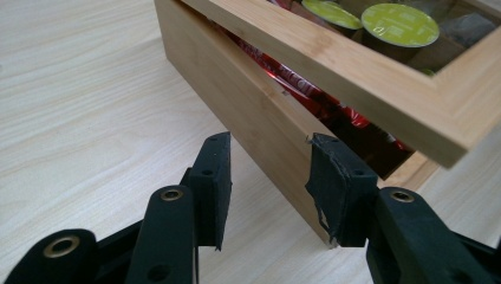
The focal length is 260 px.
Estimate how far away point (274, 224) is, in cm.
17.8
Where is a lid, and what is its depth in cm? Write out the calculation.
Pixel: (394, 21)
Endpoints: (363, 14), (437, 35)
Span in the image = sqrt((437 - 363)^2 + (35 - 14)^2) = 77 px
Actual span ≈ 5.2 cm
Depth = focal length * actual span / span in the image = 260 * 5.2 / 77 = 17.6 cm
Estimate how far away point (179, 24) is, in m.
0.19
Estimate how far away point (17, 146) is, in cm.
19.3
